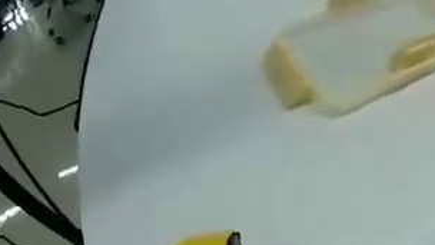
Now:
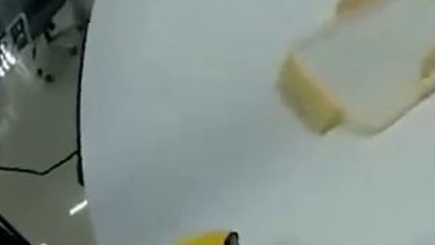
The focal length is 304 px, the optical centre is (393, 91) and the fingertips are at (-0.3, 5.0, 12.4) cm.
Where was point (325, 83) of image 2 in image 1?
[304, 68]
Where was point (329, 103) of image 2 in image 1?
[303, 85]
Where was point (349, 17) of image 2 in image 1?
[339, 16]
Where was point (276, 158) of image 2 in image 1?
[247, 125]
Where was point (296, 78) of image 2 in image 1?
[280, 61]
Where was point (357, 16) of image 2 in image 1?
[346, 15]
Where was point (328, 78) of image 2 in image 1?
[307, 64]
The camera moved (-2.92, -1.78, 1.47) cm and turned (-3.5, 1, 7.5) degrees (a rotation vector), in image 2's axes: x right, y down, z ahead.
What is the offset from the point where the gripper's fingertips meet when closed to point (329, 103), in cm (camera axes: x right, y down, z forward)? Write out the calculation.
Match in image 1: (303, 85)
Lens distortion: too large to triangulate
Estimated depth: about 20.1 cm
Right of the camera = (x - centre x) * depth / focal length = (329 - 393) * 20.1 / 304 = -4.2 cm
Down from the camera = (y - centre y) * depth / focal length = (103 - 91) * 20.1 / 304 = 0.8 cm
From the fingertips = (right, down, depth) - fingertips = (-4.2, 0.8, 20.1) - (-0.3, 5.0, 12.4) = (-3.9, -4.2, 7.7) cm
Would the fingertips close on that exact spot? no
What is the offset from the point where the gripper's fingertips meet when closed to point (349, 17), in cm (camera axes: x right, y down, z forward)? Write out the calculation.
Match in image 1: (339, 16)
Lens distortion: too large to triangulate
Estimated depth: about 26.6 cm
Right of the camera: about -4.0 cm
Down from the camera: about -6.6 cm
From the fingertips = (right, down, depth) - fingertips = (-4.0, -6.6, 26.6) - (-0.3, 5.0, 12.4) = (-3.7, -11.6, 14.2) cm
Would the fingertips close on that exact spot? no
